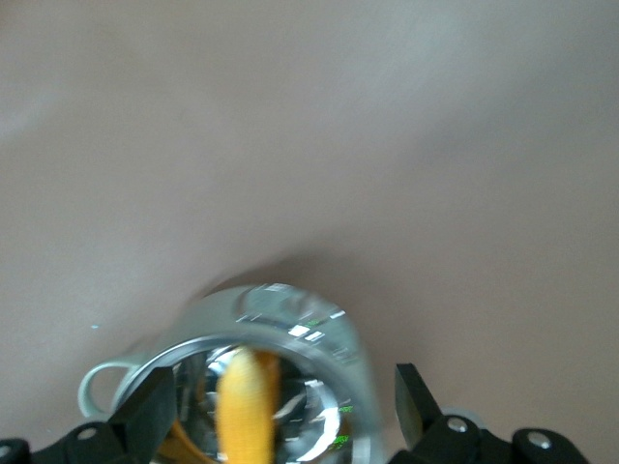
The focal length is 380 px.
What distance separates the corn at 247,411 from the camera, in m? 0.30 m
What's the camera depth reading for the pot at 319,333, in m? 0.31 m
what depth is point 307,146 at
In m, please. 0.39 m
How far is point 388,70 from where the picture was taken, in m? 0.38 m
